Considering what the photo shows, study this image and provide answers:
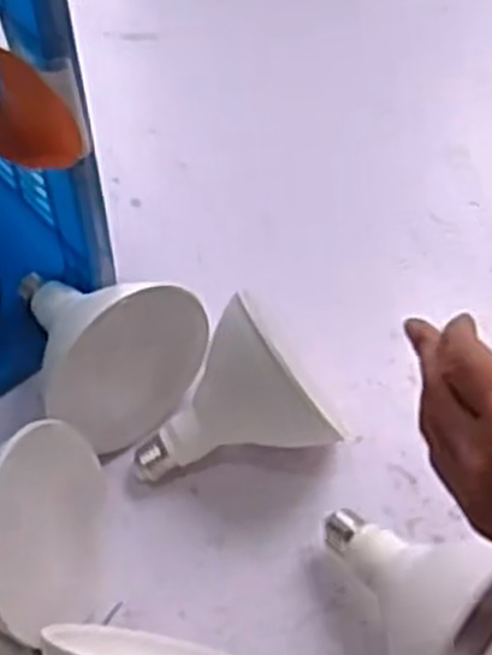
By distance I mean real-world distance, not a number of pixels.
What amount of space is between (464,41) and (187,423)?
0.470 m

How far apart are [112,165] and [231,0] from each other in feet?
0.786

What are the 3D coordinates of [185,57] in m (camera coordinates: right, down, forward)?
(-0.055, -0.244, 0.854)

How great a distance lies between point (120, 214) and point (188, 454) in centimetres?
22.2

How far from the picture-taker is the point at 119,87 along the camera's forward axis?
2.708 feet

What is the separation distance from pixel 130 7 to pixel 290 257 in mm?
319

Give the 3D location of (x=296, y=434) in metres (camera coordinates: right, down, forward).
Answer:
(0.032, 0.063, 0.599)

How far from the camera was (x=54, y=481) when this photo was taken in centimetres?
57.6

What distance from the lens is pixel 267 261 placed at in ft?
2.423

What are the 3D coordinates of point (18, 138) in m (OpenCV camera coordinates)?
(-0.129, -0.109, 0.557)

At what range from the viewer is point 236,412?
596 mm

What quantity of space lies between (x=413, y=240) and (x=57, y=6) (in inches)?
14.25

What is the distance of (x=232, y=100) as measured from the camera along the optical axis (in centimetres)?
82.5

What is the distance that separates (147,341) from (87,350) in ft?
0.129

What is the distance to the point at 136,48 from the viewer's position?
0.853 meters

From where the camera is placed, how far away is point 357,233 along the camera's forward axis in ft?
2.462

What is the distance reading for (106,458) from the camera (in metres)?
0.628

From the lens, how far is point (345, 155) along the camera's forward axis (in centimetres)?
79.1
